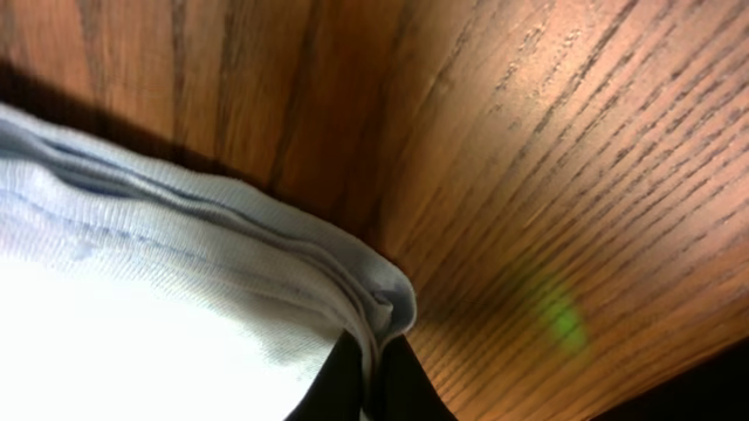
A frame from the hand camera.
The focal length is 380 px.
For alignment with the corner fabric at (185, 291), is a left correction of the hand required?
Yep
